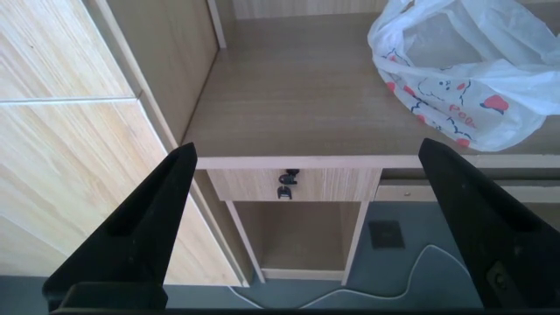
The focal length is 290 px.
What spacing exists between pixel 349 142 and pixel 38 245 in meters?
0.839

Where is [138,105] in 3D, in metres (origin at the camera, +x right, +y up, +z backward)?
(-0.184, 0.077, -0.368)

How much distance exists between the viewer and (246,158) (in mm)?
437

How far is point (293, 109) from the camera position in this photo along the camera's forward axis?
0.497 meters

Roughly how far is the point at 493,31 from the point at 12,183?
89.9 cm

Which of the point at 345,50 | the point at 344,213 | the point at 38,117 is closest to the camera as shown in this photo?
the point at 38,117

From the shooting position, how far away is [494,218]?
83mm

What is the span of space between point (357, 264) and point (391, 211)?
26.0 centimetres

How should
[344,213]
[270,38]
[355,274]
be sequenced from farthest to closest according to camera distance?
[355,274] > [344,213] > [270,38]

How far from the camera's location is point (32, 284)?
103.9cm

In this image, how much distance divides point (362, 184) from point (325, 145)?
0.113 meters

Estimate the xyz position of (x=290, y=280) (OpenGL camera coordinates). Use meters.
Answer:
(0.033, -0.408, -1.008)

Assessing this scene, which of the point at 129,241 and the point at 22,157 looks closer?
the point at 129,241

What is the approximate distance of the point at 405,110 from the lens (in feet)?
1.564

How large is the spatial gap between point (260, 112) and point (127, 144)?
21.6 cm

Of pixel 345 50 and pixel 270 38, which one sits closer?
pixel 345 50

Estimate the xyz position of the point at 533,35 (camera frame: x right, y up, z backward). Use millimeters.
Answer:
(401, 206, -450)

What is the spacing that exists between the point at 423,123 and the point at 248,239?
1.618 feet

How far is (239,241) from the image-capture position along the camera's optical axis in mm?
800

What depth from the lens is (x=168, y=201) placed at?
99 mm

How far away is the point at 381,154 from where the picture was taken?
42.2cm

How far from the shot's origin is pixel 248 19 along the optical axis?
718 millimetres

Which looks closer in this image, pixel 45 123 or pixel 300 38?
pixel 45 123
